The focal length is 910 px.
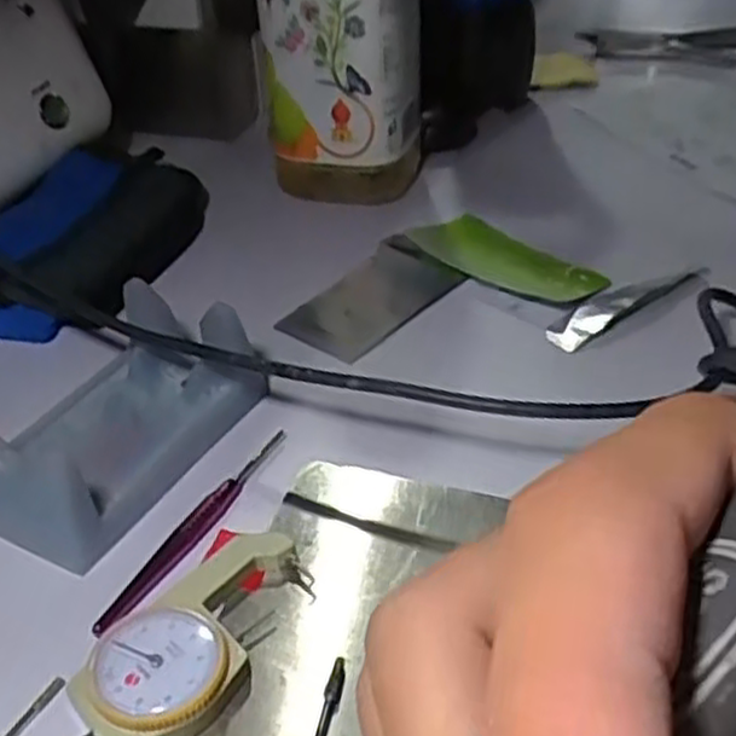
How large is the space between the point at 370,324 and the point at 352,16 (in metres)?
0.15

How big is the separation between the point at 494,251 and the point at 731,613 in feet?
1.13

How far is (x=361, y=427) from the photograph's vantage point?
1.118 feet

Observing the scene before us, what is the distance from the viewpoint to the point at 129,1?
52.4 centimetres

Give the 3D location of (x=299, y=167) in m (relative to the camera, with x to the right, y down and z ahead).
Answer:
(-0.037, -0.107, 0.487)

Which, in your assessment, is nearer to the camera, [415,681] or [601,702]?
[601,702]

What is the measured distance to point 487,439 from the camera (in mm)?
329

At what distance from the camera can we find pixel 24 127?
0.47m

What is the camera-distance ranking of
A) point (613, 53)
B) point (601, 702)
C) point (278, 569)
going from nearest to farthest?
point (601, 702) < point (278, 569) < point (613, 53)

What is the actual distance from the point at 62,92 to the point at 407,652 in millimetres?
443

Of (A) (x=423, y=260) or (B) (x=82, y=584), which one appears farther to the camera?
(A) (x=423, y=260)

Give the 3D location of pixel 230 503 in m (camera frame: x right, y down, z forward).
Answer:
(-0.046, 0.046, 0.303)

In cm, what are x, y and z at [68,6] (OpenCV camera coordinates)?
(-16.7, -20.1, 50.5)

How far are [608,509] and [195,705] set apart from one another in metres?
0.17

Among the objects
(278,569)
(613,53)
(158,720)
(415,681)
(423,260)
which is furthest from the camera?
(613,53)

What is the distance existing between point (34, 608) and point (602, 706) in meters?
0.23

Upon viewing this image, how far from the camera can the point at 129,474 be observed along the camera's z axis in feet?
1.02

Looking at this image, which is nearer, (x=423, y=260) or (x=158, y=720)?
(x=158, y=720)

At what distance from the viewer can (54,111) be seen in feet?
1.58

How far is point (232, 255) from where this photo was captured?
0.54 meters

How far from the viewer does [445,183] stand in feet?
1.67

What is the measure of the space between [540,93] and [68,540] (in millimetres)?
462

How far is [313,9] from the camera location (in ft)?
1.41
